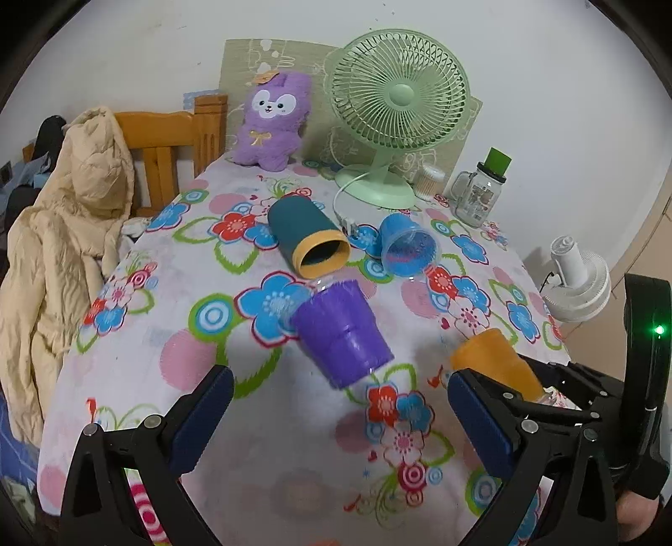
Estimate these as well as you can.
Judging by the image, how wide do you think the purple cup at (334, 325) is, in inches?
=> 2.3 inches
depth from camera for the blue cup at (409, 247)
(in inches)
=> 14.4 inches
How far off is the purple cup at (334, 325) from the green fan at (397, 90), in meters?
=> 0.329 meters
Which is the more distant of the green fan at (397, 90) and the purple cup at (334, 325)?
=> the green fan
